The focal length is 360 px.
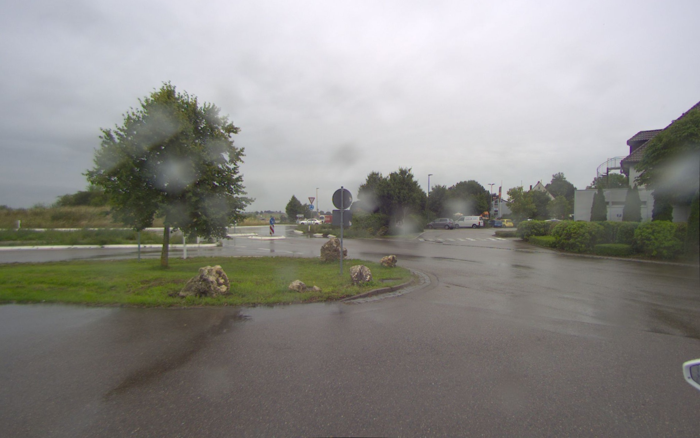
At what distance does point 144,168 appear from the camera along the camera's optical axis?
10585 millimetres

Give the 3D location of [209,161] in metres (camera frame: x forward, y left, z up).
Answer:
(11.89, 4.75, 1.89)

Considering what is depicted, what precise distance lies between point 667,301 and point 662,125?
1684cm

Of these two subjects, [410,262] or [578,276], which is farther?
[410,262]

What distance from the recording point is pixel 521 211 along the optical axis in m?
31.1

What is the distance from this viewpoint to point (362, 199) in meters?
40.5

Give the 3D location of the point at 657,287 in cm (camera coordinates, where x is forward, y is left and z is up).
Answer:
(884, -750, -157)

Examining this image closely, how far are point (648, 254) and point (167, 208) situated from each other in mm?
20722

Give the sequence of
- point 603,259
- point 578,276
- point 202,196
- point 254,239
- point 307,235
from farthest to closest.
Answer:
1. point 307,235
2. point 254,239
3. point 603,259
4. point 202,196
5. point 578,276

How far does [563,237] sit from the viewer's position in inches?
810

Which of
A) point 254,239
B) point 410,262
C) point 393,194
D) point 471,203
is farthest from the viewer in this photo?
point 471,203

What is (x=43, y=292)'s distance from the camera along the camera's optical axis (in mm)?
6659

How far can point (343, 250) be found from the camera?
47.6 ft

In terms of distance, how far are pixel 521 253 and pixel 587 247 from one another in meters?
6.28

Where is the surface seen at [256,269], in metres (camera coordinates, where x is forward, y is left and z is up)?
(11.14, 2.99, -1.44)

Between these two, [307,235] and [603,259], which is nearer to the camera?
[603,259]

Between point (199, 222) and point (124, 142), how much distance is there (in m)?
3.05

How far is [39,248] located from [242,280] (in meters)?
20.3

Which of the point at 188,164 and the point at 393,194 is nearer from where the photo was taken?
the point at 188,164

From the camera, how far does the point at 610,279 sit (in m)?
9.84

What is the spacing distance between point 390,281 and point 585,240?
655 inches

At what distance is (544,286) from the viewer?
8.54 metres

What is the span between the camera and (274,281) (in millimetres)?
8401
